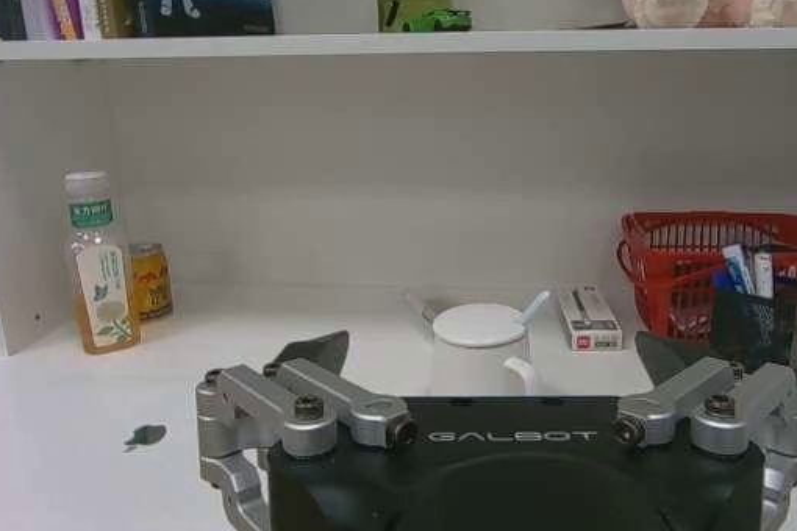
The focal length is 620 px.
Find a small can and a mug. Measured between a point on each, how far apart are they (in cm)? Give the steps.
Small can: pixel (152, 278), depth ≈ 76.8 cm
Mug: pixel (482, 341), depth ≈ 50.6 cm
Offset across the image ≈ 40.4 cm
Depth offset = 76.8 - 50.6 = 26.2 cm
Straight-line distance = √(offset across the image² + depth offset²) = √(40.4² + 26.2²) = 48.2 cm
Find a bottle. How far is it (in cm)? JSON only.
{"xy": [96, 244], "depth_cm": 67.5}
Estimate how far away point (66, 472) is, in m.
0.485
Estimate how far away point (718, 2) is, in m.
0.631
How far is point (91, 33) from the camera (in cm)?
65.1
